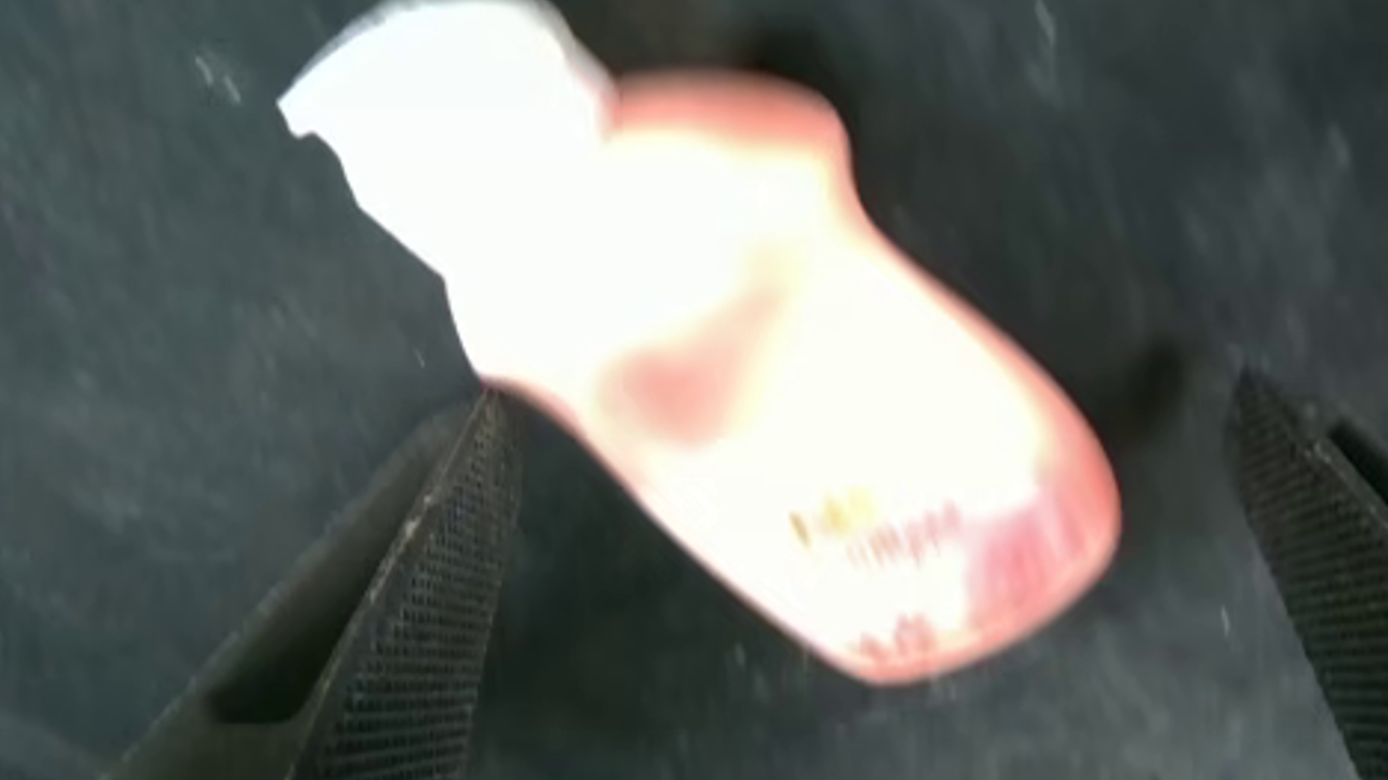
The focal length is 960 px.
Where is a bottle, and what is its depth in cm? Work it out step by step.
Position in the image: (828, 425)
Endpoints: (570, 428), (855, 196)
Size in the image = √((855 - 570)² + (428 - 196)²) = 367 px
Physical size ≈ 4.3 cm
Distance from the camera = focal length × physical size / size in the image = 960 × 4.3 / 367 = 11.2 cm
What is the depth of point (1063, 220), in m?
0.130
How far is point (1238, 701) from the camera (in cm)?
21.9
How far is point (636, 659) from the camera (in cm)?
19.2
